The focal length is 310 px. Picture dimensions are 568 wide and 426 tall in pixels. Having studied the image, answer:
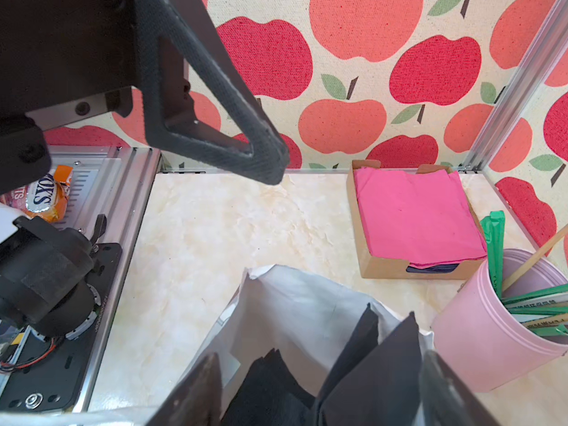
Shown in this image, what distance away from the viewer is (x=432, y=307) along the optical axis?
17.90 inches

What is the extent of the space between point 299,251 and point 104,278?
0.916 feet

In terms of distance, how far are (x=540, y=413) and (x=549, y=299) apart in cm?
18.4

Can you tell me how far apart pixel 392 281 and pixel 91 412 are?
1.341 ft

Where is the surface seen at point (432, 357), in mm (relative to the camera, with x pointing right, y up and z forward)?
(44, -39, 86)

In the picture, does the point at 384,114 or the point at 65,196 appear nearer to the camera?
the point at 65,196

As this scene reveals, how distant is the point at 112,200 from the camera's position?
1.815 feet

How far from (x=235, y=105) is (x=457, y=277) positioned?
19.79 inches

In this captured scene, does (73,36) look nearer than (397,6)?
Yes

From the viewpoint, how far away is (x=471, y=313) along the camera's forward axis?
33.6cm

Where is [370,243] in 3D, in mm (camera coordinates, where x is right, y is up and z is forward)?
(142, -44, 476)

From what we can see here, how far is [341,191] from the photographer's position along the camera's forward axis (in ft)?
1.958

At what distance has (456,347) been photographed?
368mm

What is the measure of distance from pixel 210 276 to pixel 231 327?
0.309 metres

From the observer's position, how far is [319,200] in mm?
580

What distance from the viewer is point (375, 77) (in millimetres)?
544

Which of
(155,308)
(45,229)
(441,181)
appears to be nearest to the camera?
(45,229)

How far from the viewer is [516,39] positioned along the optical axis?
50.4 centimetres

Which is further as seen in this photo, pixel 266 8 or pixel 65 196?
pixel 65 196

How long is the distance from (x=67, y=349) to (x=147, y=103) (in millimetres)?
383

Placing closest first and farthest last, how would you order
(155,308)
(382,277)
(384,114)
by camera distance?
(155,308) → (382,277) → (384,114)

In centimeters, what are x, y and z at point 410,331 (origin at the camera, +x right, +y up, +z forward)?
(7.0, -6.0, 16.3)

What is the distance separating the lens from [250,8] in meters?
0.454
